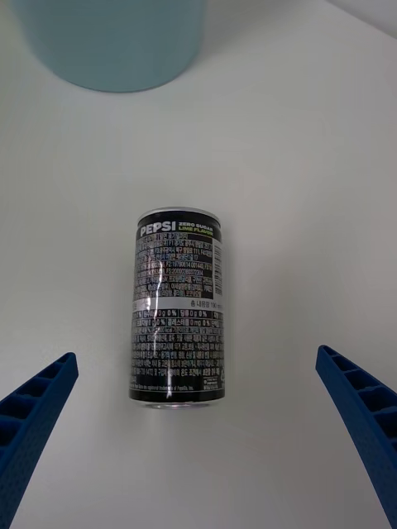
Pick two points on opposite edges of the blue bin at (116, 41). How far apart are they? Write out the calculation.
Actual size ≈ 13.5 cm
Edges: (30, 46), (200, 46)
Apparent size = 200 - 30 = 170 px
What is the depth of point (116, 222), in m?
0.228
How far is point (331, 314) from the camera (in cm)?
22.6
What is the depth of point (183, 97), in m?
0.264
